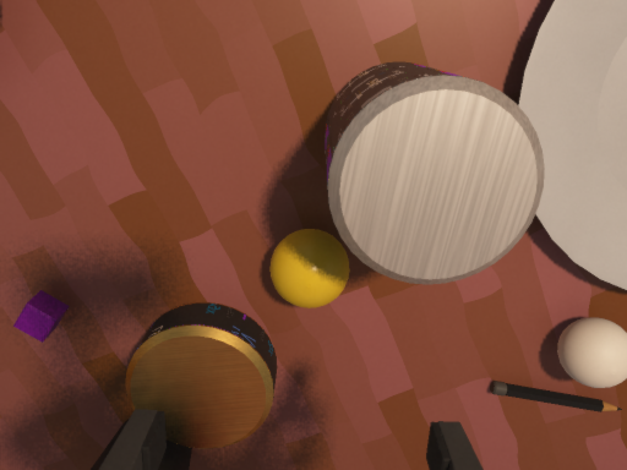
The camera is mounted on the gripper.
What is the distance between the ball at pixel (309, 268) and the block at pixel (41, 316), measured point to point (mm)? 160 mm
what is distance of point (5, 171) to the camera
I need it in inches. 11.4 in
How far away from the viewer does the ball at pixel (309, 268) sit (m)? 0.263 m
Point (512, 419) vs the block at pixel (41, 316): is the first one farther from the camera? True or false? true
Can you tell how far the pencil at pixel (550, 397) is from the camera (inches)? 12.9 in
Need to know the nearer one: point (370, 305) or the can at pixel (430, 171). the can at pixel (430, 171)
